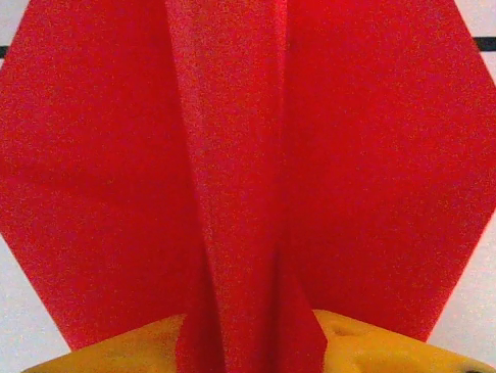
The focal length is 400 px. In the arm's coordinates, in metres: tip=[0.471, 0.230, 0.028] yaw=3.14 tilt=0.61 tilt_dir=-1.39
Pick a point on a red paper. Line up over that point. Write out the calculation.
Red paper: pixel (144, 148)
Spot straight below the gripper: (249, 332)
Gap right in the image ≈ -0.026 m
Gap up in the image ≈ 0.045 m
Image right, in the arm's axes = (cos(yaw), sin(yaw)) = (cos(3.14), sin(3.14)) = (-1.000, 0.002)
Image up, in the arm's axes = (-sin(yaw), cos(yaw)) = (-0.002, -1.000)
Move = gap right × image right + gap up × image up = -0.026 × (-1.000, 0.002) + 0.045 × (-0.002, -1.000) = (0.026, -0.045) m
Goal = tip + move = (0.471, 0.230) + (0.026, -0.045) = (0.497, 0.185) m
Length of the move = √(0.026² + (-0.045)²) = 0.052 m
Lined up before moving (within 0.02 m)? 0.052 ≥ 0.02, so no
